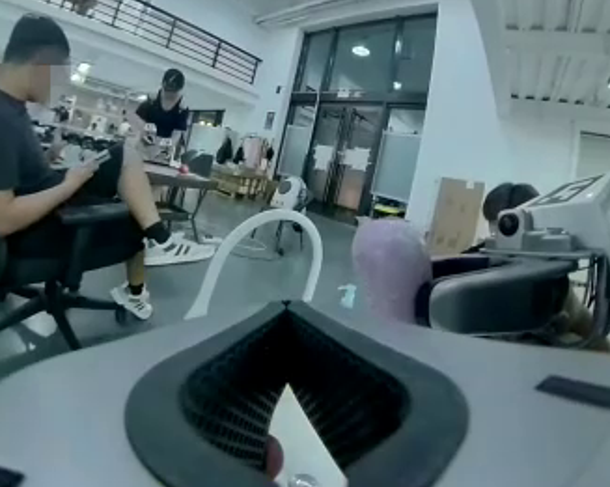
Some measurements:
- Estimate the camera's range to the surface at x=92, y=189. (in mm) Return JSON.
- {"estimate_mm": 911}
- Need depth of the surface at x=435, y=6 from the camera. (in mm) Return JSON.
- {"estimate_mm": 3803}
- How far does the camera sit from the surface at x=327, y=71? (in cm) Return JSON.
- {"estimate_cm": 543.8}
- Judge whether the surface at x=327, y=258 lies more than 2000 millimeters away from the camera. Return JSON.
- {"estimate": true}
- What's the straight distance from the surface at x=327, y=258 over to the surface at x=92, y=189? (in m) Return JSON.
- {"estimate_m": 2.659}
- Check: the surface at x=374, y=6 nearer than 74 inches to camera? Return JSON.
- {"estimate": false}
